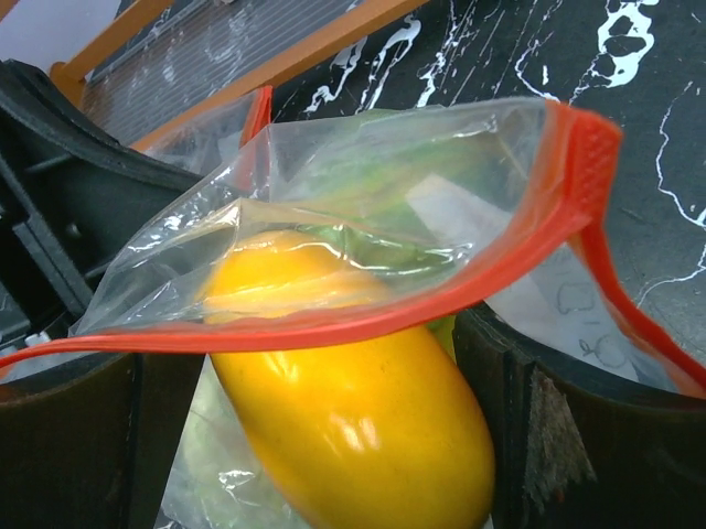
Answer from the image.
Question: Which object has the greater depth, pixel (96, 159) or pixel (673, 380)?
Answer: pixel (673, 380)

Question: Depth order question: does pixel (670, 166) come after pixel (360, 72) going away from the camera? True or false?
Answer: False

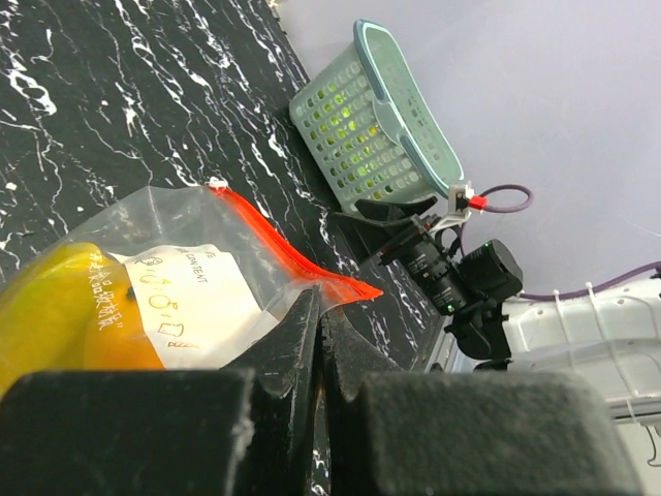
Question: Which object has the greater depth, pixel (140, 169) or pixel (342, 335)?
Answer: pixel (140, 169)

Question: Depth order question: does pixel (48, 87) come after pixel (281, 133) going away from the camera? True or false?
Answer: False

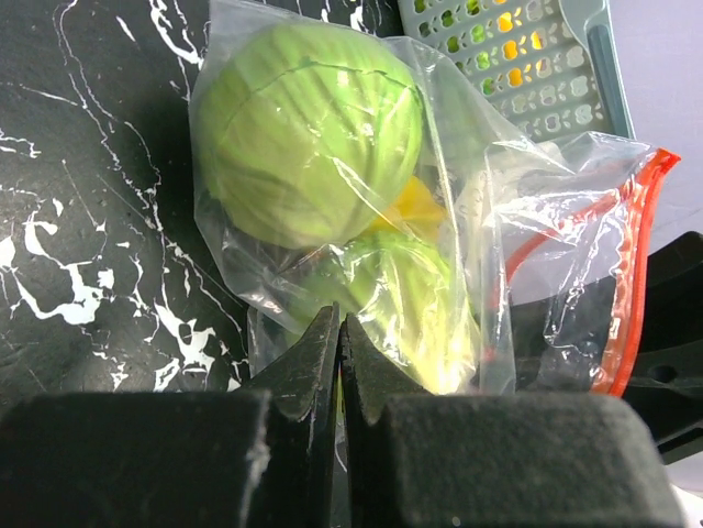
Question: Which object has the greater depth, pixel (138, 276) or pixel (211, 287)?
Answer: pixel (211, 287)

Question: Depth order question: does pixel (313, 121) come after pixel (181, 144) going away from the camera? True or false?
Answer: False

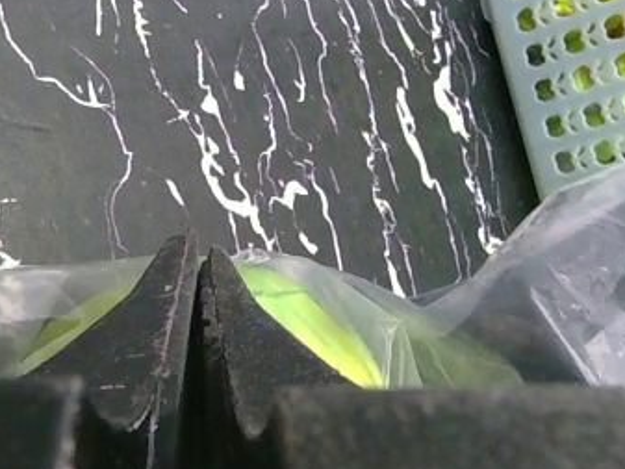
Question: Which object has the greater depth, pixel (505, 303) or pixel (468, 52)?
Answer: pixel (468, 52)

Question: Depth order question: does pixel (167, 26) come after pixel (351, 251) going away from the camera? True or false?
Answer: False

